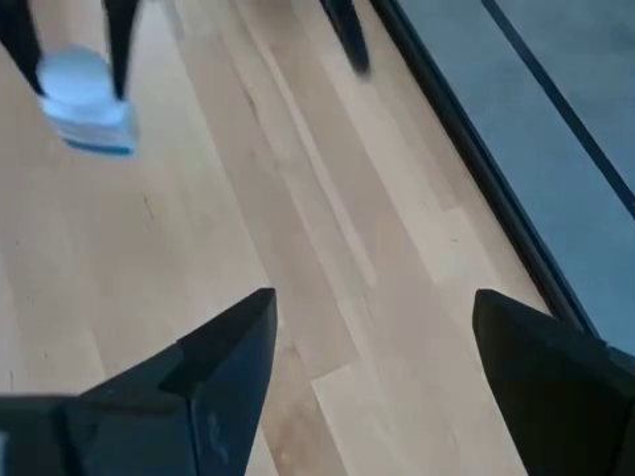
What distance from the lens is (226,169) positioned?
1.339 ft

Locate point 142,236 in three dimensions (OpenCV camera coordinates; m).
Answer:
(-0.150, -0.002, 0.372)

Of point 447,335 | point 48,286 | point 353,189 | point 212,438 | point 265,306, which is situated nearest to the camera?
point 212,438

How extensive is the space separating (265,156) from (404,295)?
7.40 inches

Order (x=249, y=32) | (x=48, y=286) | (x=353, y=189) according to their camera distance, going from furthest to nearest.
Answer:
(x=249, y=32) → (x=353, y=189) → (x=48, y=286)

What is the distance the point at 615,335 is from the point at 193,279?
1667 millimetres

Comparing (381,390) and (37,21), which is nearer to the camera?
(381,390)

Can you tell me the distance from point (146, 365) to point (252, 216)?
0.331m

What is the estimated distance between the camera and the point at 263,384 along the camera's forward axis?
0.097 m

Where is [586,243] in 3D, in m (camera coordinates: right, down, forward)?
(1.047, 0.023, 1.615)

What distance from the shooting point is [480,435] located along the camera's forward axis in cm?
35.6

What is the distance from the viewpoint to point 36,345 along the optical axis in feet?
1.076

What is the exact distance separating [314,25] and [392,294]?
324mm

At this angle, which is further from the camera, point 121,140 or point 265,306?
point 121,140

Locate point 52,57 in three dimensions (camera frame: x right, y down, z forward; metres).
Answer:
(-0.157, -0.107, 0.256)

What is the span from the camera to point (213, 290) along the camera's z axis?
36.5 cm

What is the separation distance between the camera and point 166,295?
0.357 m

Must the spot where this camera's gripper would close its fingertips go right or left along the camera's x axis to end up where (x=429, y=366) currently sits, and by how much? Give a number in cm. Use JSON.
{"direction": "right", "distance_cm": 8.3}

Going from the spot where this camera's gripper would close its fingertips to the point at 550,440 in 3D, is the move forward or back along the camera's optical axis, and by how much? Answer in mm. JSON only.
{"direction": "back", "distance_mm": 36}

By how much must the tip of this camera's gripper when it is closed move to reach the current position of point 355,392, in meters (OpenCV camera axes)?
(0.017, 0.109, 0.244)

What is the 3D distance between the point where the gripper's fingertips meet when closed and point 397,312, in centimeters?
28.5

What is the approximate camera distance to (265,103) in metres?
0.443

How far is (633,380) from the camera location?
0.060 m

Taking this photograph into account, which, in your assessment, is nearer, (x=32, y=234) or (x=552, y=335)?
(x=552, y=335)

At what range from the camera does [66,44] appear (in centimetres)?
42.9

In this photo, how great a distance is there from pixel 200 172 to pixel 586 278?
5.328ft

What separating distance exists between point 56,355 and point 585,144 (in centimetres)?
206.4
